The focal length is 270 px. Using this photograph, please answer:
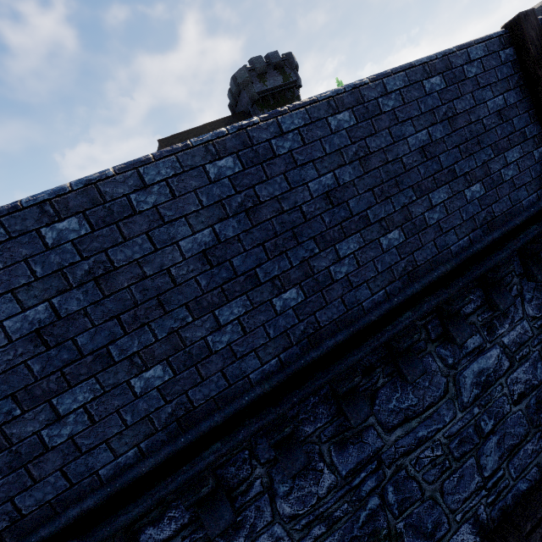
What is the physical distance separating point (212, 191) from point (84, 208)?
1115 mm

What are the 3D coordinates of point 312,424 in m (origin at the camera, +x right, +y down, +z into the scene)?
(0.53, 1.98, 3.49)

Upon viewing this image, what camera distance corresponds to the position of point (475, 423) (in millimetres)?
4293

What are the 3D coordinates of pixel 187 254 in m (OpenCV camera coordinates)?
(-0.80, -0.16, 2.60)

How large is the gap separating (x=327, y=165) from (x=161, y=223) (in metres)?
1.88

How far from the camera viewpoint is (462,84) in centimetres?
363

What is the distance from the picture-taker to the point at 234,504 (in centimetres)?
319

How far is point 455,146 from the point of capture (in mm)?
3580

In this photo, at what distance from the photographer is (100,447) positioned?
93.3 inches

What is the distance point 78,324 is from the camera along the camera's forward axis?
233 cm

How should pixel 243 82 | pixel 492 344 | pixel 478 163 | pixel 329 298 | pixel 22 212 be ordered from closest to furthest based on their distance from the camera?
pixel 22 212
pixel 329 298
pixel 478 163
pixel 492 344
pixel 243 82

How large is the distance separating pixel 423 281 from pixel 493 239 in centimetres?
131

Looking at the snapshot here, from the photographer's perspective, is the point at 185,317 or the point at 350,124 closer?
the point at 185,317

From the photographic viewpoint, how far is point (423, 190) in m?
3.42

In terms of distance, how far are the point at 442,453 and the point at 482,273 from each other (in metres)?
2.77

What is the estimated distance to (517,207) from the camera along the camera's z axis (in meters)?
3.90

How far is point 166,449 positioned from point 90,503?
2.26ft

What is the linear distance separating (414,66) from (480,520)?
676 cm

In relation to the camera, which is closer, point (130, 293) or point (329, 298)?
point (130, 293)

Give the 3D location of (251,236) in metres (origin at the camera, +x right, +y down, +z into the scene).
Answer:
(-0.20, -0.35, 2.78)

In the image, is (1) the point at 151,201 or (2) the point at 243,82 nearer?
(1) the point at 151,201

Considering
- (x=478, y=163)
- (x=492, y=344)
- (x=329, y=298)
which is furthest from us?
(x=492, y=344)

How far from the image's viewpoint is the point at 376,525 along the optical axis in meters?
3.75
